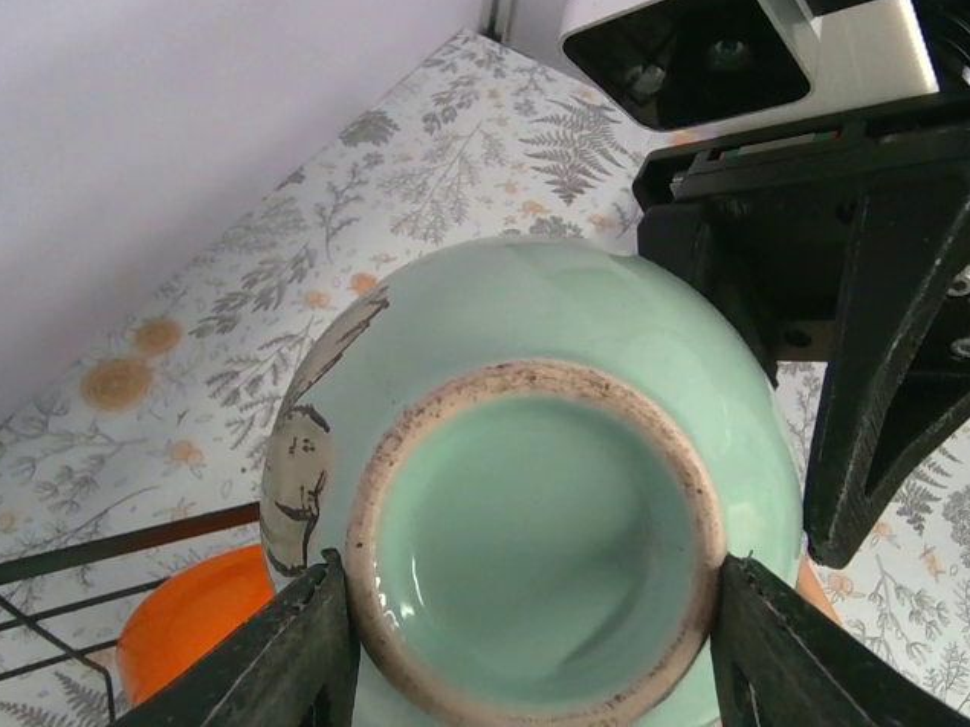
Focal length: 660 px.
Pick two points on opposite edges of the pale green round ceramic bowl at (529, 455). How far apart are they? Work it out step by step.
Physical size ≈ 9.3 cm
Edge pixels: (265, 480), (796, 483)
Size in the image = √((796 - 265)² + (483 - 480)²) = 531 px
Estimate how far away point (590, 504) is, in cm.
9.8
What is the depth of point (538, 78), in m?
0.670
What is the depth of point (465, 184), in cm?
56.8
